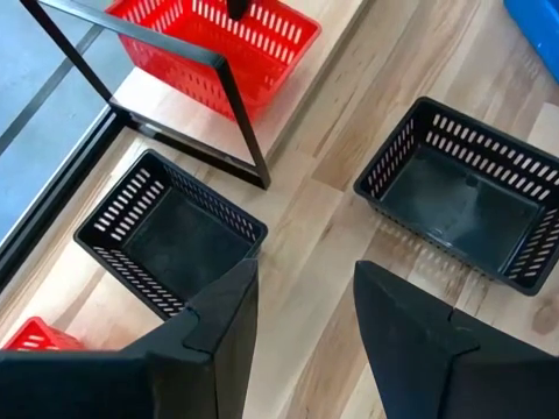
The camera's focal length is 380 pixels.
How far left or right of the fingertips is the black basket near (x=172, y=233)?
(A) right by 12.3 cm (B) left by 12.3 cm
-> B
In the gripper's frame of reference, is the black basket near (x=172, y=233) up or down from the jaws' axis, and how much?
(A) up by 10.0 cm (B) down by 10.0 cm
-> B
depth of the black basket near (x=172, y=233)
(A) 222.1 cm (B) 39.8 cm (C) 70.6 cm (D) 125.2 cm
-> B
